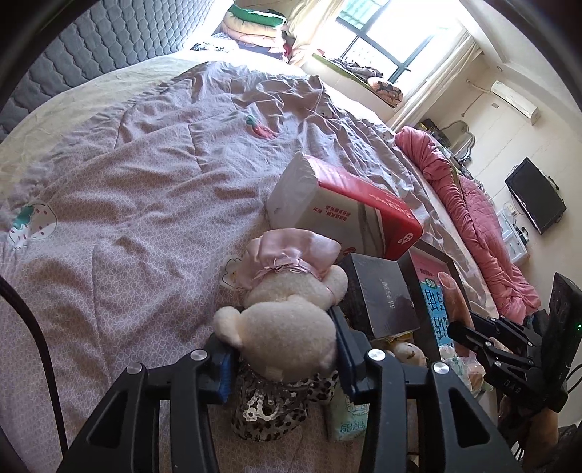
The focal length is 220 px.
The estimated depth of the spot at pixel [365, 402] from the camera is 2.5 inches.
From the lens, the spot at pixel [123, 313] is about 4.4 inches away.
Between the spot at pixel [363, 96] and the spot at pixel [413, 324], the greater distance from the camera belongs to the spot at pixel [363, 96].
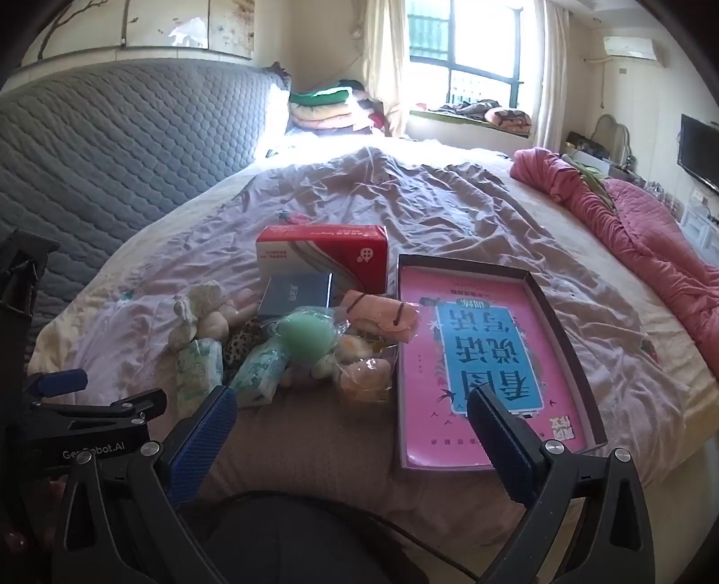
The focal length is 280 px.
The estimated depth of the spot at pixel [498, 393] from the camera is 10.1 inches.
From the lens, the spot at pixel [308, 428] is about 9.2 inches away.
Between the spot at pixel [171, 421] and the spot at pixel [518, 146], the greater distance from the camera belongs to the spot at pixel [518, 146].
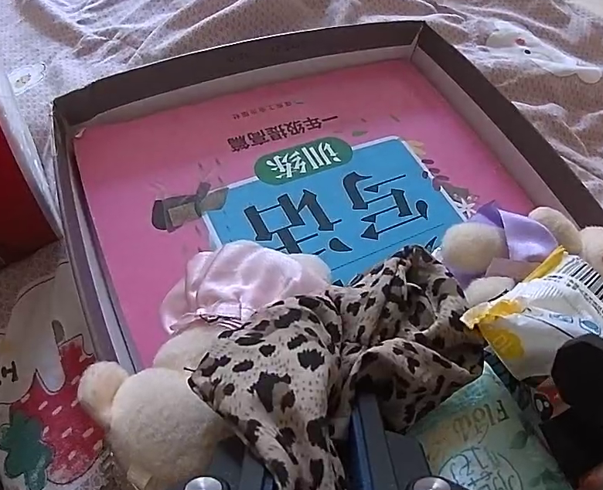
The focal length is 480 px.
The estimated depth of the spot at pixel [510, 44] from the camera is 13.0 inches.
From the lens, the spot at pixel [357, 76] is about 10.6 inches away.
Between the spot at pixel [497, 442] and the spot at pixel [97, 120], the greater distance from the camera belongs to the spot at pixel [97, 120].
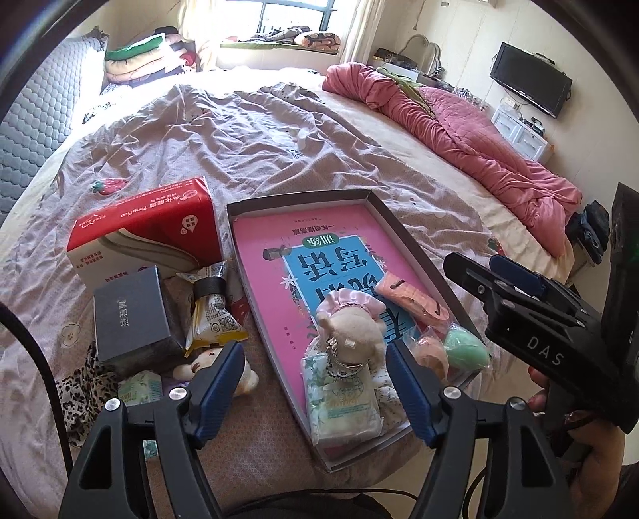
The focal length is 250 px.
The estimated depth of the spot at pixel [120, 244] from the camera is 7.2 inches.
From the lens, the spot at pixel [231, 181] is about 14.4 inches away.
Between the spot at pixel [474, 288] and the spot at pixel [471, 204], the greater distance from the camera belongs to the spot at pixel [471, 204].
